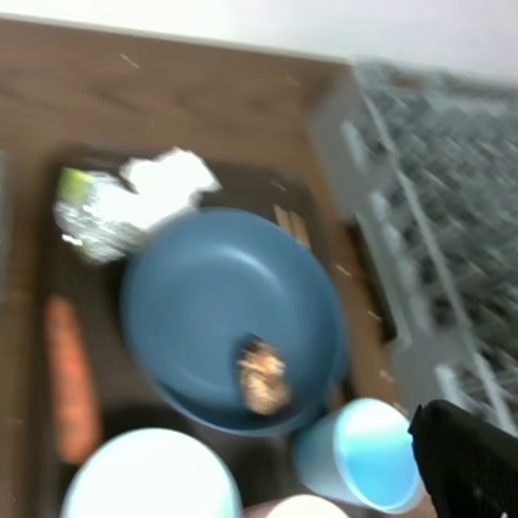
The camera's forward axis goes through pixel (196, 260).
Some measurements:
**In cm, what are the coordinates of the light blue cup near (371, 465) in a camera-aligned frame (x right, y up, z forward) whose origin is the gripper's fingertip point?**
(14.5, -13.7, 28.9)

